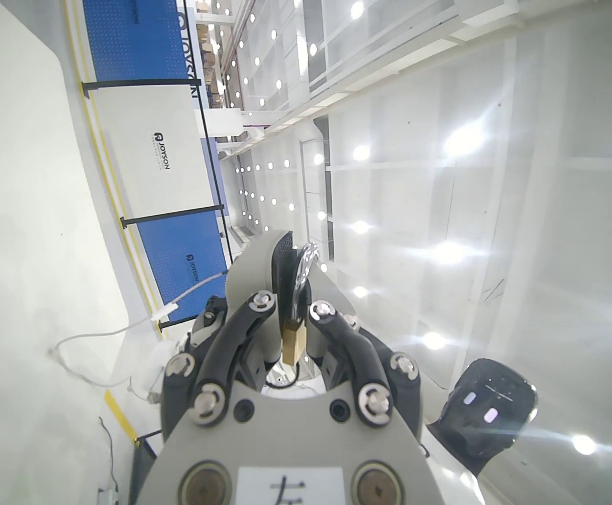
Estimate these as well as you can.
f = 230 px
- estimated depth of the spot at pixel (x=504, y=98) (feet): 11
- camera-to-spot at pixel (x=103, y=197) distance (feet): 7
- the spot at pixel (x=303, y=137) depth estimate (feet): 27
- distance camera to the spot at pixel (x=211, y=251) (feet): 9
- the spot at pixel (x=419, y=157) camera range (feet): 16
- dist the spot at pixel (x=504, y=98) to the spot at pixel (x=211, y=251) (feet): 17
